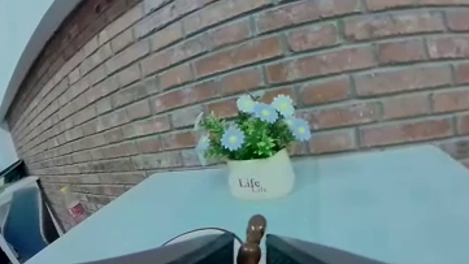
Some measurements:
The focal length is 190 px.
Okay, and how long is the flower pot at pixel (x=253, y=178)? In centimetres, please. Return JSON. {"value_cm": 11.6}
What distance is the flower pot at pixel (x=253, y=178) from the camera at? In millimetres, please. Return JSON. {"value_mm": 325}
